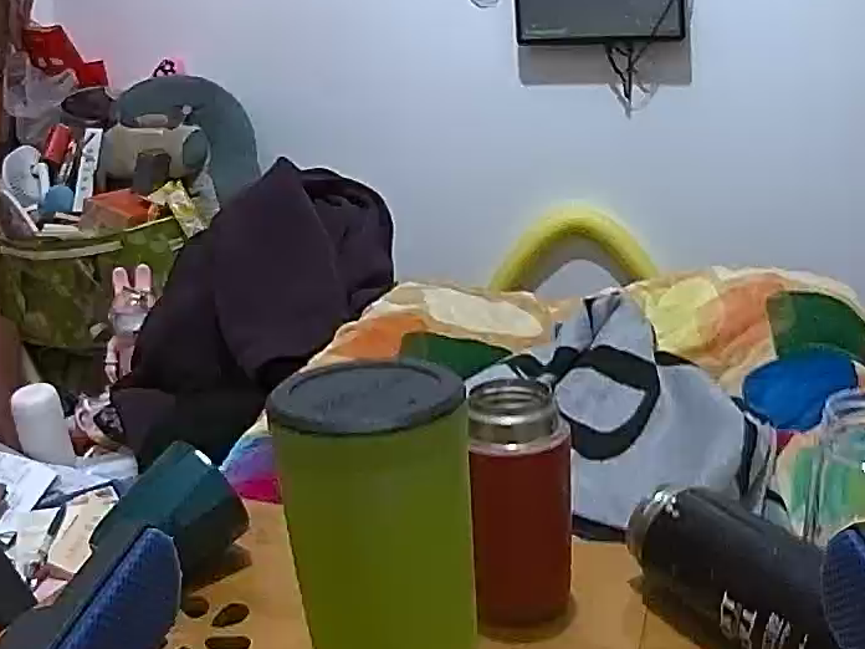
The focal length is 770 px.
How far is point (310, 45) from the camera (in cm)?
195.5
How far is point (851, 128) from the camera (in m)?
1.70
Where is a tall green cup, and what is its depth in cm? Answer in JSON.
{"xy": [369, 435], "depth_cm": 21.8}
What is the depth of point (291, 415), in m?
0.23
